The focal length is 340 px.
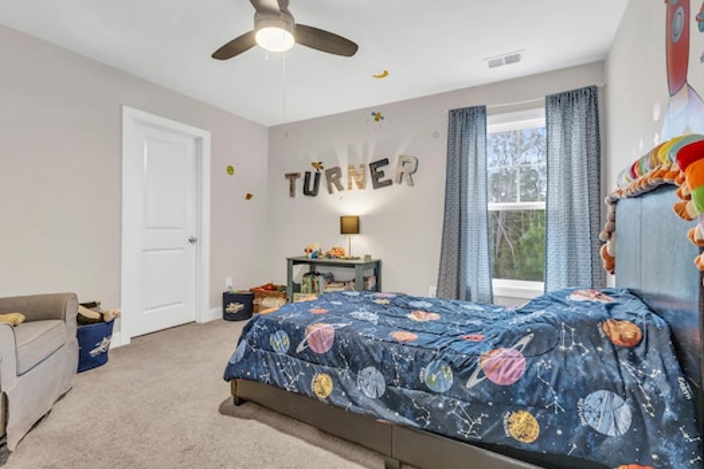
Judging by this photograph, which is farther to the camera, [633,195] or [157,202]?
[157,202]

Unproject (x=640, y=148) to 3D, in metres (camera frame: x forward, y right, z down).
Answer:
(1.98, 1.68, -0.51)

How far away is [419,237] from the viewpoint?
379 centimetres

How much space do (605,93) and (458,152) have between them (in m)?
1.27

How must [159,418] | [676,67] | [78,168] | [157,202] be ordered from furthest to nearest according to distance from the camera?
[157,202] > [78,168] > [159,418] > [676,67]

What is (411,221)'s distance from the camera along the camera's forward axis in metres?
3.84

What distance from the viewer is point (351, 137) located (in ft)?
13.8

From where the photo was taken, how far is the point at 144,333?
353cm

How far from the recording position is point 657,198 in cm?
134

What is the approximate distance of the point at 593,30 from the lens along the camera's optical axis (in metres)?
2.43

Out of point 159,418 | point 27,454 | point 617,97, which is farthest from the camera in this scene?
point 617,97

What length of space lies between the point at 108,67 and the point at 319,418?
3430mm

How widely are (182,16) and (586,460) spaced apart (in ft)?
10.6

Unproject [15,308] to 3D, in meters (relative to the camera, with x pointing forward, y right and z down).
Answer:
(2.23, -2.14, 0.46)

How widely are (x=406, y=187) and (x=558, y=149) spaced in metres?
1.50

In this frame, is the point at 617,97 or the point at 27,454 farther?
the point at 617,97

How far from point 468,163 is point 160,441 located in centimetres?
320

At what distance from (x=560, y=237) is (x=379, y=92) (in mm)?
2249

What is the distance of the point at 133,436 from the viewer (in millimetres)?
1856

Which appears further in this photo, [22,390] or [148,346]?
[148,346]

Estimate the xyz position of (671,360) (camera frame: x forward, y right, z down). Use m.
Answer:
(1.12, 1.03, 0.41)

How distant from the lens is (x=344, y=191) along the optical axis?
4292 millimetres

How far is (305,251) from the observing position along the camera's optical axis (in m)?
4.37
